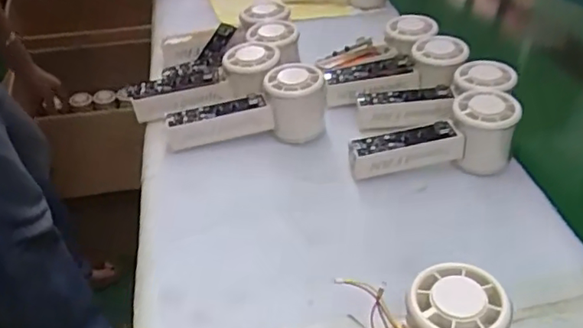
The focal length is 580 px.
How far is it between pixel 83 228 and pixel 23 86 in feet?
1.11

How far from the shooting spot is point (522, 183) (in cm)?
50.9

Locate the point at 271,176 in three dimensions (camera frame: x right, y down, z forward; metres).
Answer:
(-0.018, 0.011, 0.520)

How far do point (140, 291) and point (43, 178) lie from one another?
68.8cm

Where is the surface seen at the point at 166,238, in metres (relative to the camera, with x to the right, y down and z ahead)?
(-0.098, 0.059, 0.452)

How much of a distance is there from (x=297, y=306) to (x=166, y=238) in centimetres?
12.1

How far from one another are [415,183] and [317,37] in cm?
37.7

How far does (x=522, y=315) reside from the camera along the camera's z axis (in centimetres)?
40.3

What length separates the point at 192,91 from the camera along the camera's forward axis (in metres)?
0.56

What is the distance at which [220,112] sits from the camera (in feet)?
1.77

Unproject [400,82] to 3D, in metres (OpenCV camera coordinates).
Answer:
(0.116, -0.087, 0.610)

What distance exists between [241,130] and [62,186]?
0.88 metres

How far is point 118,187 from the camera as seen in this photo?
1.27 meters

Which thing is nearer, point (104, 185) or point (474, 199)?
point (474, 199)

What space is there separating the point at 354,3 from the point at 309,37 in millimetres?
97

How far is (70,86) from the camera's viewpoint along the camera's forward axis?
4.812ft

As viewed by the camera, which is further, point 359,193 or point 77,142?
point 77,142

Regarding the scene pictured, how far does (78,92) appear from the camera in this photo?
1472 millimetres

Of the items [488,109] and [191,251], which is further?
[488,109]

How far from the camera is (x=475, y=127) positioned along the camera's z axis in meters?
0.50

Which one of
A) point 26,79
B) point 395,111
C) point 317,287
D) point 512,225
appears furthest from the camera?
point 26,79

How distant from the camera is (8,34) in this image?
1.11 meters

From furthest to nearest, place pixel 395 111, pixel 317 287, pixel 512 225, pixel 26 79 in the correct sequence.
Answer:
pixel 26 79 > pixel 395 111 > pixel 512 225 > pixel 317 287
